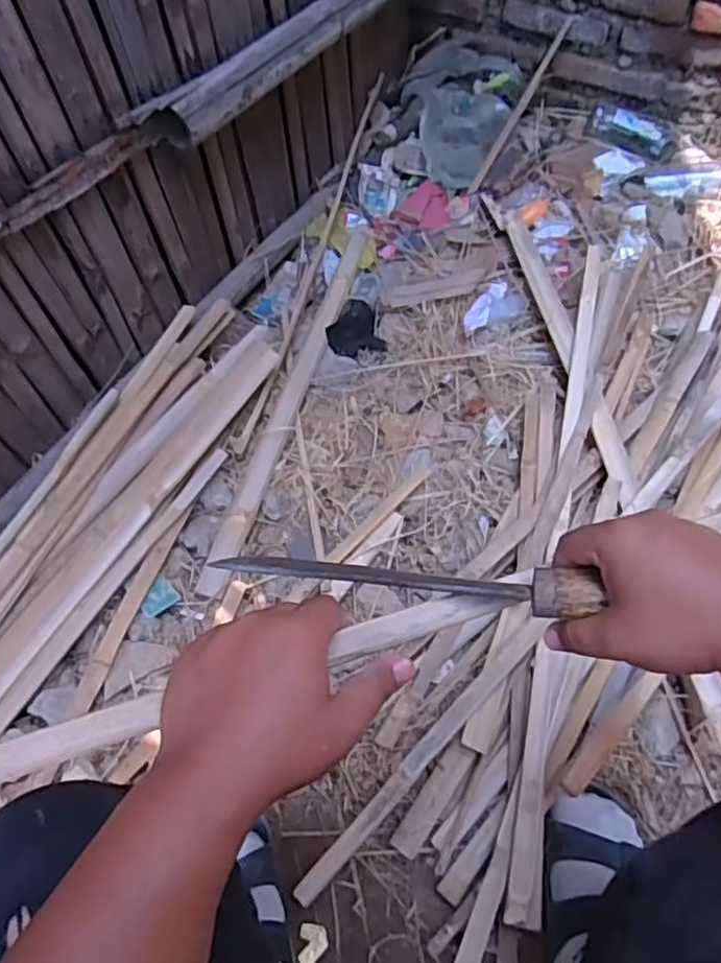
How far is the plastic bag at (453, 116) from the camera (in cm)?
135.2
